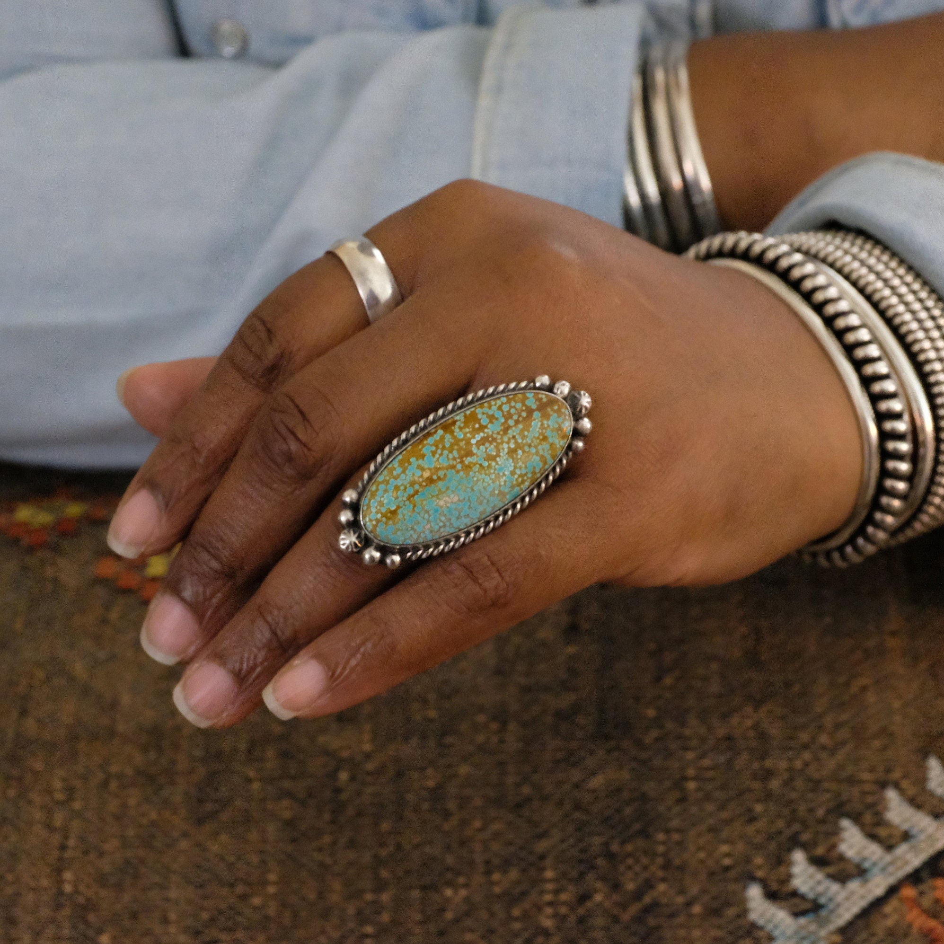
> Work out how far the plain silver band ring at (369,276) is from the camera's viewpoint. (in cm)
25.8
